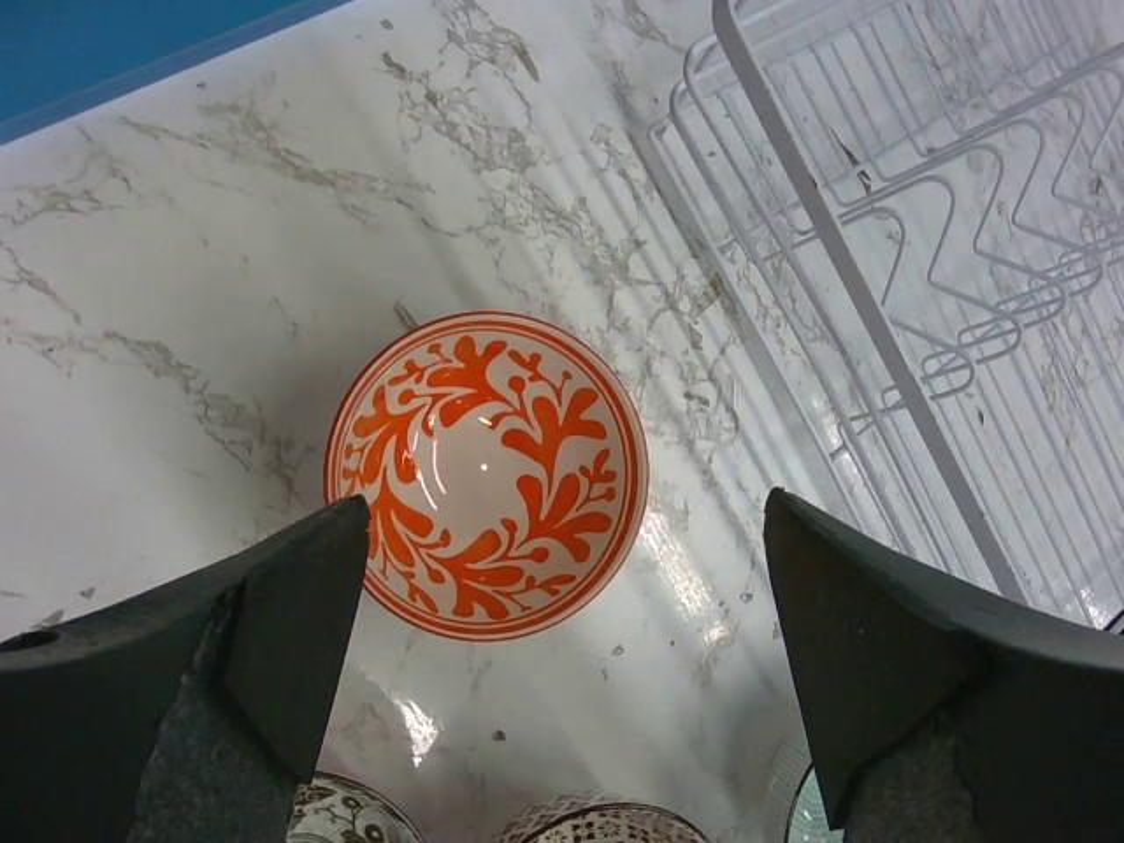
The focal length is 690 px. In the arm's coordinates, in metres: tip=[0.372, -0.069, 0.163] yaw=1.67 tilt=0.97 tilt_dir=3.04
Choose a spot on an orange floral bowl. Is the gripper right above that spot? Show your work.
Orange floral bowl: at (487, 476)
Where the gripper would land: (477, 491)
Gap right in the image ≈ 0.005 m
Gap up in the image ≈ 0.006 m
Image right, in the arm's axes = (cos(yaw), sin(yaw)) = (cos(1.67), sin(1.67)) = (-0.099, 0.995)
Image up, in the arm's axes = (-sin(yaw), cos(yaw)) = (-0.995, -0.099)
Move = gap right · image right + gap up · image up = 0.005 · (-0.099, 0.995) + 0.006 · (-0.995, -0.099) = (-0.006, 0.004) m
Target = tip + move = (0.372, -0.069) + (-0.006, 0.004) = (0.366, -0.065) m
Distance to move = √((-0.006)² + 0.004²) = 0.007 m
Lined up (within 0.02 m)? 0.007 < 0.02, so yes
